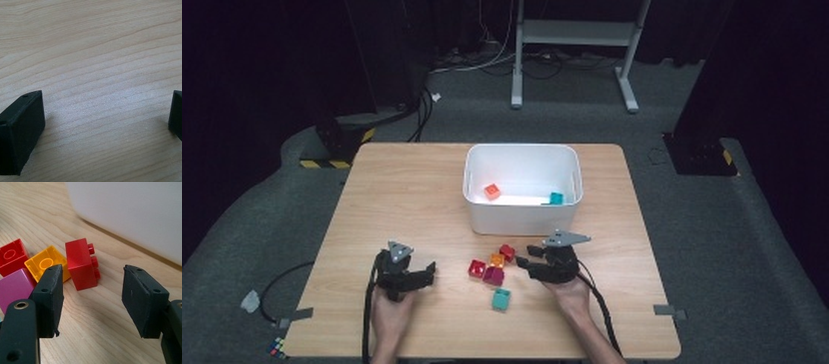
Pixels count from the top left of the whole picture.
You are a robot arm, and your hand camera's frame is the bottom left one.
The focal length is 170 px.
Operator: The dark red block at x=82, y=263 less wide than 4 cm?
(A) No (B) Yes
Robot: B
Operator: What's the distance from my viewpoint to the orange block at x=46, y=262?
(A) 32 cm (B) 15 cm (C) 22 cm (D) 10 cm
Robot: B
Operator: Longest visible extent of the dark red block at x=82, y=263?
(A) 8 cm (B) 4 cm
Robot: B
